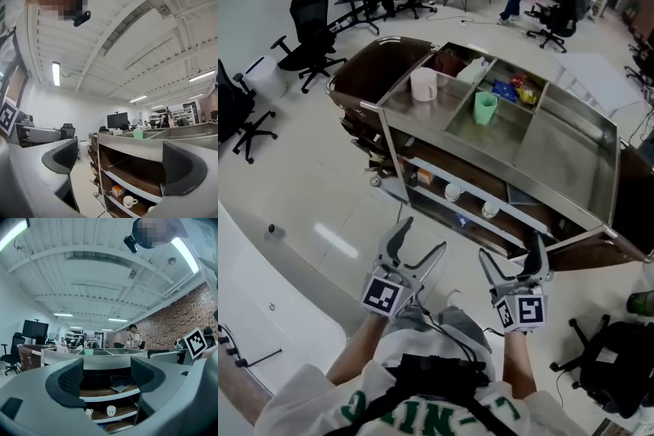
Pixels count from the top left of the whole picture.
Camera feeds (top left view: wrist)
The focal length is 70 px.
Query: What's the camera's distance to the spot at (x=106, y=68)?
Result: 2174 mm.
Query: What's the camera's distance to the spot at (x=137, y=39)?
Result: 940 mm.
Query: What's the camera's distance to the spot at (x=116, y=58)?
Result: 1466 mm.
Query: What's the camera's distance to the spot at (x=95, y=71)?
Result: 2327 mm.
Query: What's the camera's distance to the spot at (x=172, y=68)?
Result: 1771 mm.
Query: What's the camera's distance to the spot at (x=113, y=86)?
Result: 3334 mm.
